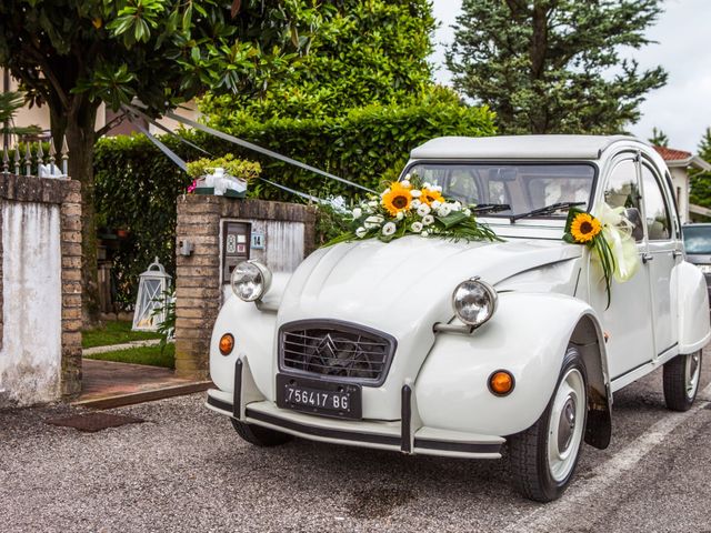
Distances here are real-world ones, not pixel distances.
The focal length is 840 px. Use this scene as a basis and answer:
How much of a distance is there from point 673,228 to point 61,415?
4.90 metres

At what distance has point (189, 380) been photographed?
7008 mm

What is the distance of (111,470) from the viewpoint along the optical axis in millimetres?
4543

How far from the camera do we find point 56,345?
5.95 m

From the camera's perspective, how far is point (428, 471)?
15.4ft

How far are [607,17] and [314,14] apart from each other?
57.2 feet

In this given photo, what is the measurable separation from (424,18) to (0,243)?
8.44m

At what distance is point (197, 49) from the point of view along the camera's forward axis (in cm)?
756

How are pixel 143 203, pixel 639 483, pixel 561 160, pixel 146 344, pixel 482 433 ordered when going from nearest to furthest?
1. pixel 482 433
2. pixel 639 483
3. pixel 561 160
4. pixel 146 344
5. pixel 143 203

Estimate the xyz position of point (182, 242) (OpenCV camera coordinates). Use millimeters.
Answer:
(-1476, -204, 7145)

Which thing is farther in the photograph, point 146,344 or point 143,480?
point 146,344

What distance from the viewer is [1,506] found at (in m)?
3.92

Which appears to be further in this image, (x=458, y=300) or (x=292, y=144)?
(x=292, y=144)

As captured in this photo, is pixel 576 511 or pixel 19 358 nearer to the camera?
pixel 576 511

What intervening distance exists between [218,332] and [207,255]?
2.44m

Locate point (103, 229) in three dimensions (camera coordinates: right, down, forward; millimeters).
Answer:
(-3488, -516, 11594)

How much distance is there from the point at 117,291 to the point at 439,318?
8471 mm

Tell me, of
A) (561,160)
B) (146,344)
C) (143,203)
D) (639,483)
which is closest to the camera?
(639,483)

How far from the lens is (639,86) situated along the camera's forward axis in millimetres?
24344

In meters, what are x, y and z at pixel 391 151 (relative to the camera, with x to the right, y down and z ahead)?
(0.42, -1.34, 9.77)

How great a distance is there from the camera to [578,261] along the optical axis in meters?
4.87

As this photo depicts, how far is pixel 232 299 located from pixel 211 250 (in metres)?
2.25

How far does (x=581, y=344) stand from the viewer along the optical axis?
15.0 ft
